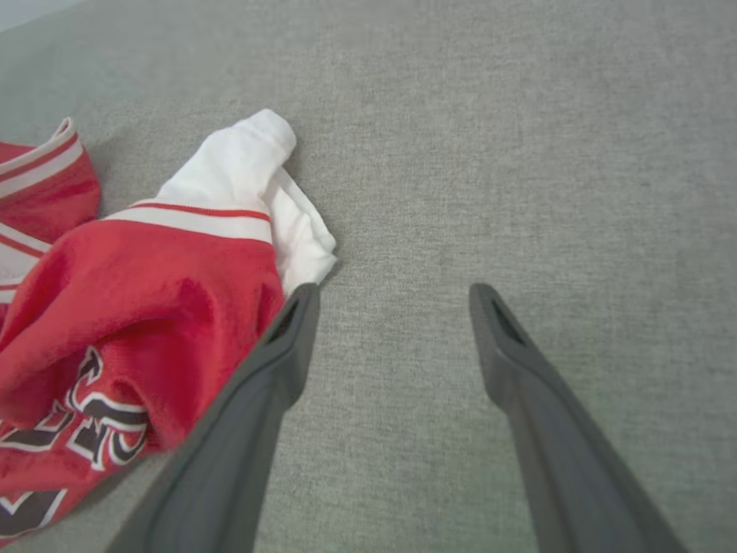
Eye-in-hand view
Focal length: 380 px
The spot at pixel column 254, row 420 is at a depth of 6.9 cm.
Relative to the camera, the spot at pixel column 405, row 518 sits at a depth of 12.9 cm.
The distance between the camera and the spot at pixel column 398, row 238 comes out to 15.7 cm.
